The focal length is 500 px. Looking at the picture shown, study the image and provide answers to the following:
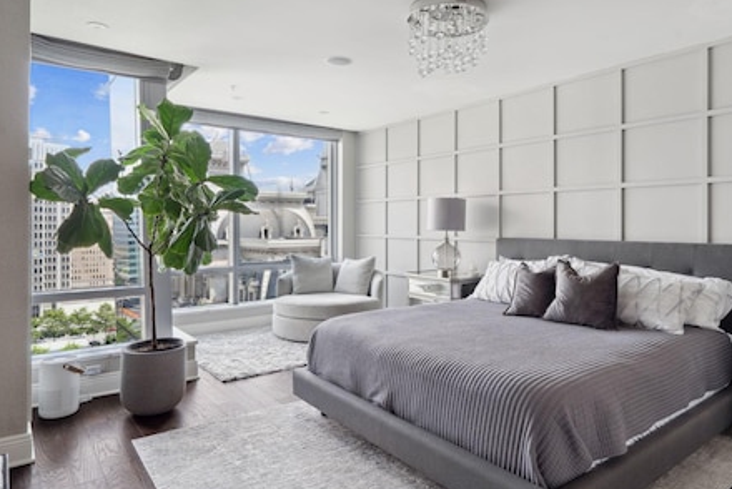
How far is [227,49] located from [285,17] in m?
0.80

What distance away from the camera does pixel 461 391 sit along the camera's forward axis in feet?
7.30

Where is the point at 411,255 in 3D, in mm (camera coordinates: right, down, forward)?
(559, 119, 5840)

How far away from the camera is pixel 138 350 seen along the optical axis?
11.8ft

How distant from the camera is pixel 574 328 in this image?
292cm

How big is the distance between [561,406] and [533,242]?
8.41 feet

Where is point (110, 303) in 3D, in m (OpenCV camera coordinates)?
(-2.11, 0.48, 4.37)

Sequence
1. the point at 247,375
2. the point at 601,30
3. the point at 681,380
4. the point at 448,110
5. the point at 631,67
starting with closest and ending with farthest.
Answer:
the point at 681,380 < the point at 601,30 < the point at 631,67 < the point at 247,375 < the point at 448,110

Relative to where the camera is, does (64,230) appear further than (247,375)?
No

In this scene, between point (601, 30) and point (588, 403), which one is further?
point (601, 30)

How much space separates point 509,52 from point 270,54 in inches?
70.0

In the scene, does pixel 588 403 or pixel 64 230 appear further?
pixel 64 230

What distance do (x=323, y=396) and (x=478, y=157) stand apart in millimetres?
2959

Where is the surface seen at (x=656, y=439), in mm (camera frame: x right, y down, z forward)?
(1325, 887, 2186)

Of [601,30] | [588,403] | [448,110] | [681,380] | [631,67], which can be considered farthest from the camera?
[448,110]

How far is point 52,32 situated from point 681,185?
445 cm

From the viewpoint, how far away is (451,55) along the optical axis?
3062 millimetres

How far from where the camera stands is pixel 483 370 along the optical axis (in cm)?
223

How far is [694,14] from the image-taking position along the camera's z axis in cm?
274

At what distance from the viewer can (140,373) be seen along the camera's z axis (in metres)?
3.39

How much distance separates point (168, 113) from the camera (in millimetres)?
3403

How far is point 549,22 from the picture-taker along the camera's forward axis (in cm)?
295

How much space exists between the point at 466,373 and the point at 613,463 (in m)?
0.69
